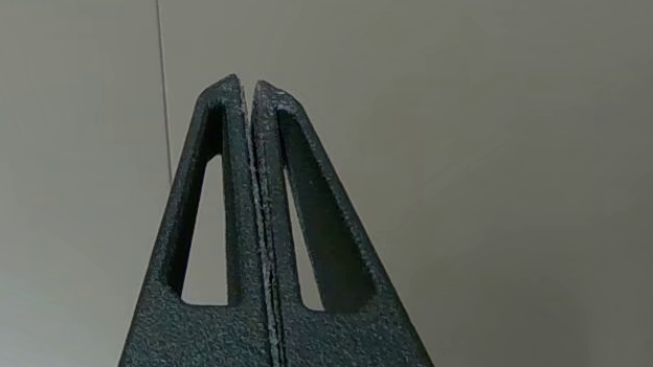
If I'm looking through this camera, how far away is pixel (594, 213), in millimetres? The camera is 392 mm from pixel (594, 213).
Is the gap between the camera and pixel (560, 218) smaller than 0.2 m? no
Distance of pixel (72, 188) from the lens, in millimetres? Its depth is about 375 mm.
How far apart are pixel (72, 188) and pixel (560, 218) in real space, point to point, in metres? approx 0.268 m
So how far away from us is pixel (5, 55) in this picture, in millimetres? It's about 299 mm away.
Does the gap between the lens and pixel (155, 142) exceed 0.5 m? no
